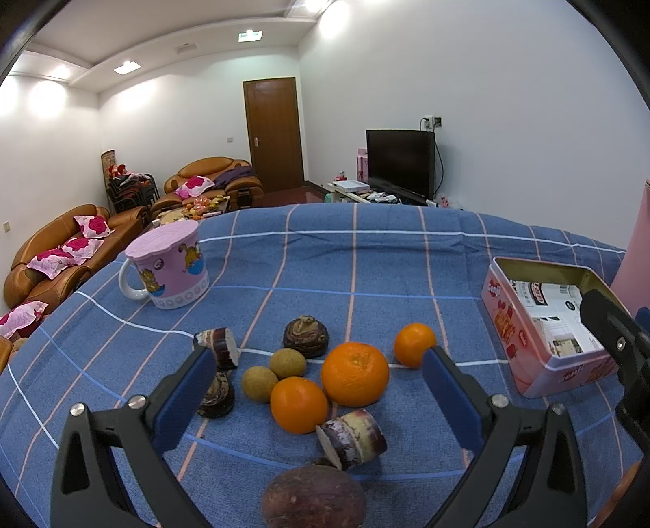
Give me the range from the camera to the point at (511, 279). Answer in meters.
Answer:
about 0.23 meters
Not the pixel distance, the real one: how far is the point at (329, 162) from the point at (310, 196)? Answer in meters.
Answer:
about 0.70 meters
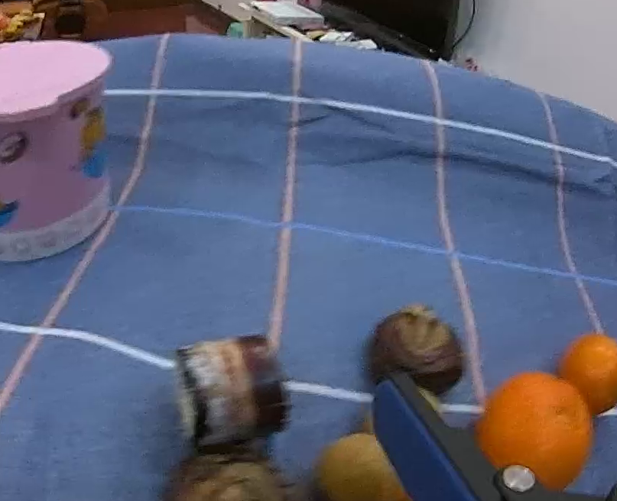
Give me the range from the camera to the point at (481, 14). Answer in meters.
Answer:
about 1.38 meters
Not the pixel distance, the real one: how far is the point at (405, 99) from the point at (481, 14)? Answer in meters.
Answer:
about 1.42 meters
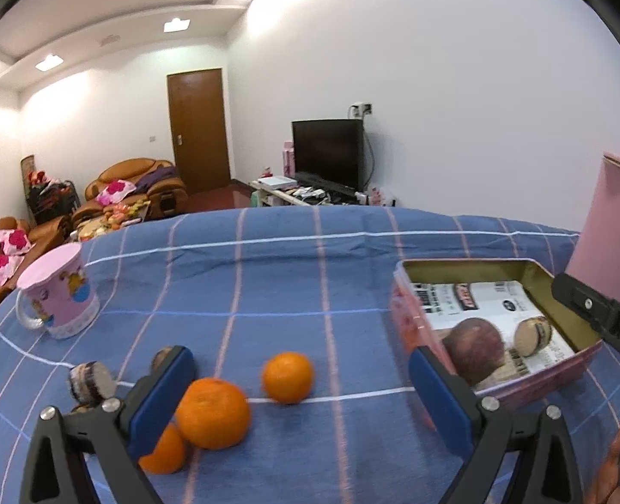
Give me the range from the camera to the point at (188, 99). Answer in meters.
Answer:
about 3.30 meters
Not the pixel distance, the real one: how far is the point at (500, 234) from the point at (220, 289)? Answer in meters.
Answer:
about 0.36 meters
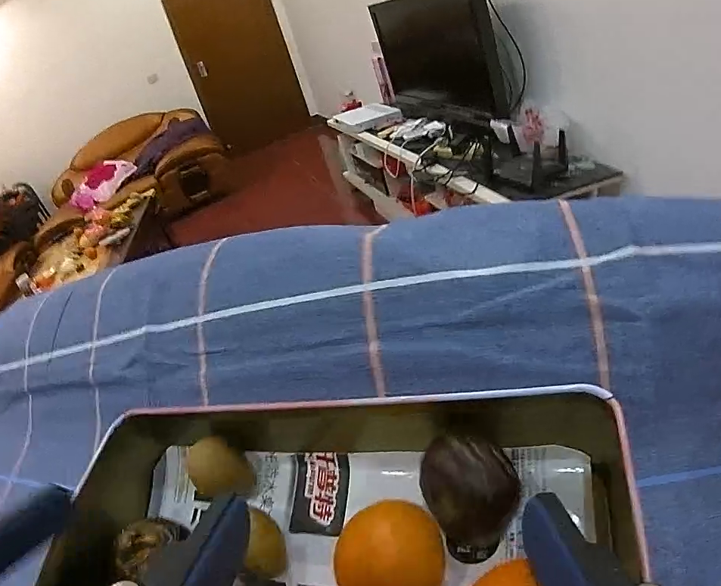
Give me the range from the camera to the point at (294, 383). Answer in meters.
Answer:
about 0.20 meters
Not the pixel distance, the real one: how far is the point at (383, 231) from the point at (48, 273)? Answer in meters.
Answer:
about 2.00 meters
